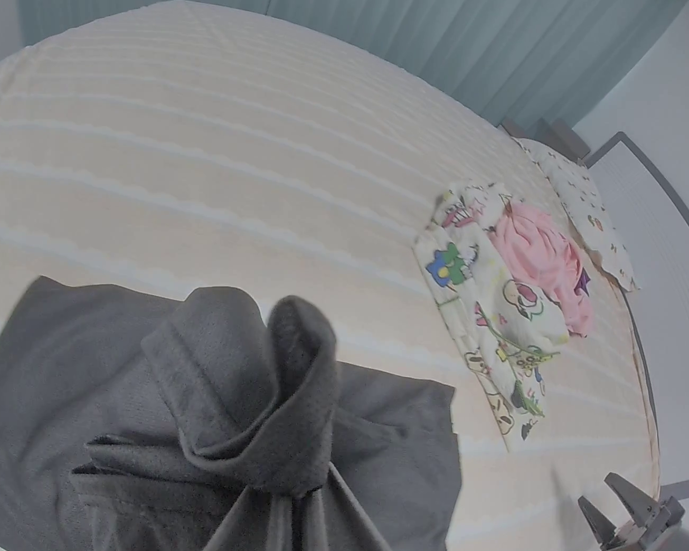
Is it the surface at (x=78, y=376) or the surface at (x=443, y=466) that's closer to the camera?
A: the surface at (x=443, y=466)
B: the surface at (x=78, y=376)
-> B
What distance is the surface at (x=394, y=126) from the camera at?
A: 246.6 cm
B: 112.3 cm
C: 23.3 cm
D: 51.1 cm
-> D
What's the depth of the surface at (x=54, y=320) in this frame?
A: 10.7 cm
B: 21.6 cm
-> A
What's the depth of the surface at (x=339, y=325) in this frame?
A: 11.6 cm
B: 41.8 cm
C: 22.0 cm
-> C
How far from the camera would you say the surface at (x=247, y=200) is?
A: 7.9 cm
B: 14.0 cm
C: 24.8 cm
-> C
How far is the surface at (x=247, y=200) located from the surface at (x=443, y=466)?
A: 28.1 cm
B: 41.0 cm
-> A
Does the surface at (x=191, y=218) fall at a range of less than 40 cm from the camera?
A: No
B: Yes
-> B
